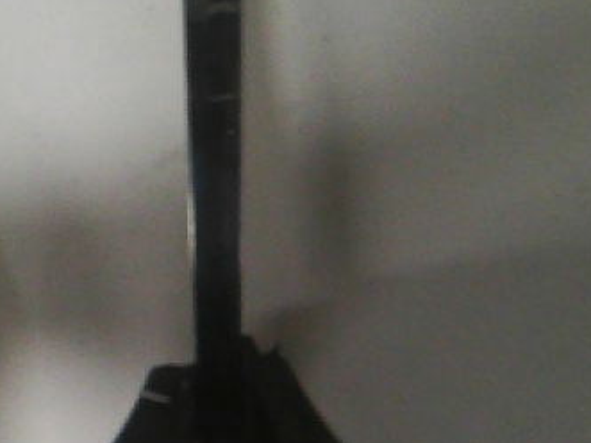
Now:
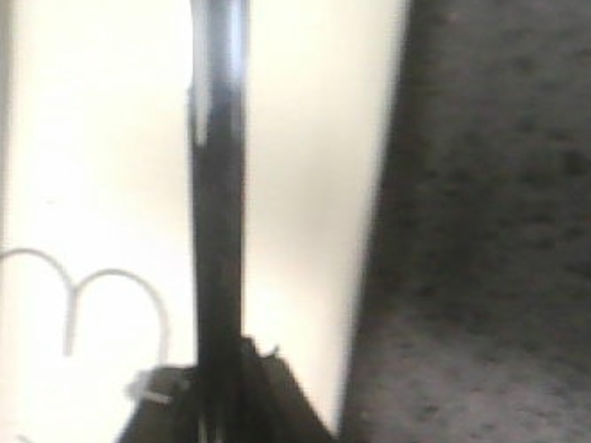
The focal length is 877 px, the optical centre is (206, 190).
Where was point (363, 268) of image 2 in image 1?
out of view
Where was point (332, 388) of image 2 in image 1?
out of view
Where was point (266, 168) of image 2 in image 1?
out of view
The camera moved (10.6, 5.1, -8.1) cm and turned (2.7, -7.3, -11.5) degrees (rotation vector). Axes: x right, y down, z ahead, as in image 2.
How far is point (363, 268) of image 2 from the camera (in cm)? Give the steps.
Same point in image 1: out of view, so can't triangulate
Depth by eye ≈ 18.0 cm
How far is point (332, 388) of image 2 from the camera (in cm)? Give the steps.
Same point in image 1: out of view, so can't triangulate
Depth by eye ≈ 18.4 cm
